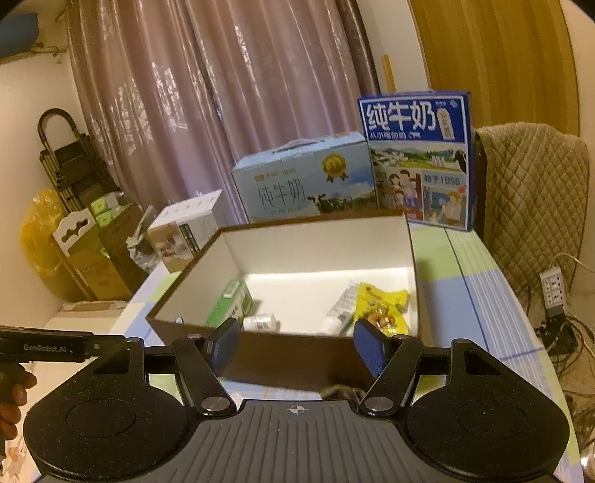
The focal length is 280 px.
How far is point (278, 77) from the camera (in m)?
1.20
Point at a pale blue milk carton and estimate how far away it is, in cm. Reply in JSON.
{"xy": [323, 175], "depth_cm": 52.5}
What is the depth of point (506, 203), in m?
0.52
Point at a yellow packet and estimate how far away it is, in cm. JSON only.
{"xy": [376, 305], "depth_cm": 39.4}
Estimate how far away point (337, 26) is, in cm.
96.4
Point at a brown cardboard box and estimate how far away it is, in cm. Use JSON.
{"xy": [96, 252], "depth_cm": 99.8}
